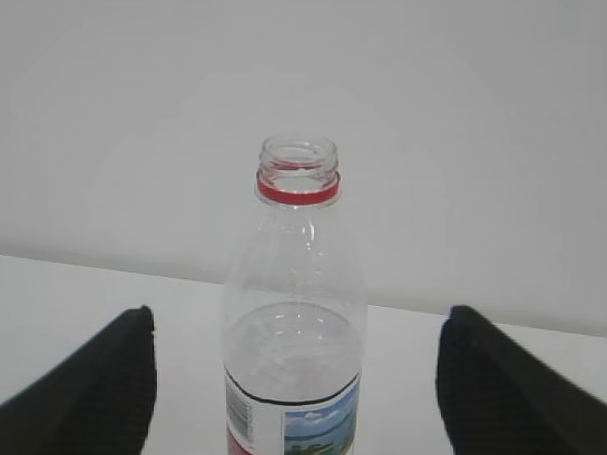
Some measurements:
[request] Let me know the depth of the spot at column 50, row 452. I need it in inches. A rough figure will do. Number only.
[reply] 3
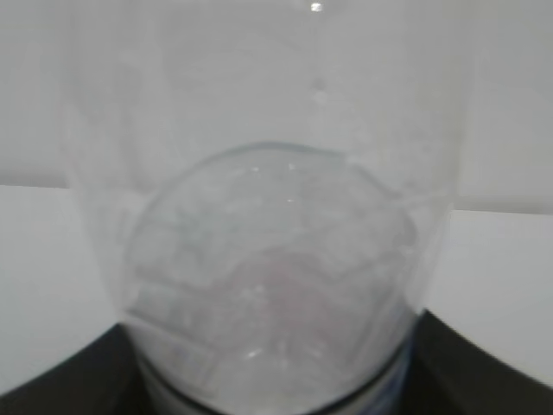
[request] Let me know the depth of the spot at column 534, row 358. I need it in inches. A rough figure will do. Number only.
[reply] 9
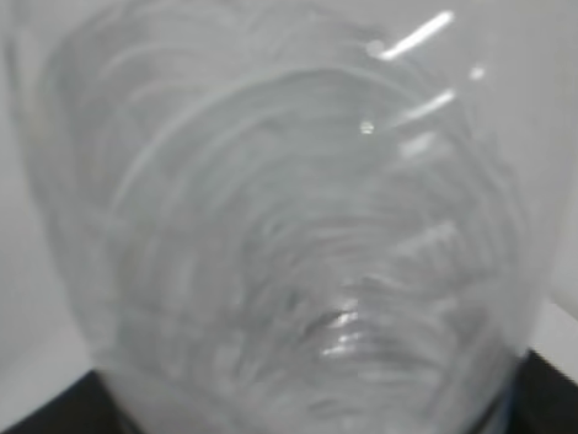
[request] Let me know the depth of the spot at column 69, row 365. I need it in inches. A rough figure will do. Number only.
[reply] 13
